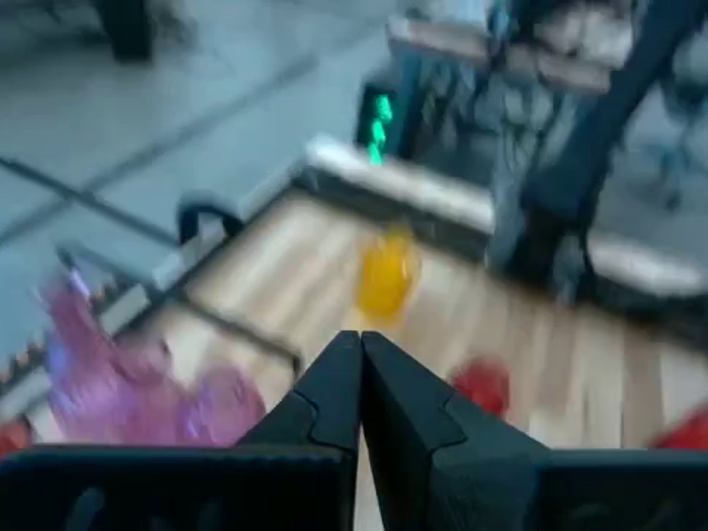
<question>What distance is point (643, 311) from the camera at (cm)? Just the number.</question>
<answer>64.4</answer>
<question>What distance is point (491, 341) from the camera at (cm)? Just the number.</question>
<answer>58.5</answer>
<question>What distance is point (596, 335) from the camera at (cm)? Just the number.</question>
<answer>62.5</answer>
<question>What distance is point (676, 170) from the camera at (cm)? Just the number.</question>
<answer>302.1</answer>
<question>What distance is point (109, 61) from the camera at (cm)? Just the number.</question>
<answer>306.7</answer>
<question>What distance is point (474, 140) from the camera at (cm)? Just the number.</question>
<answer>281.4</answer>
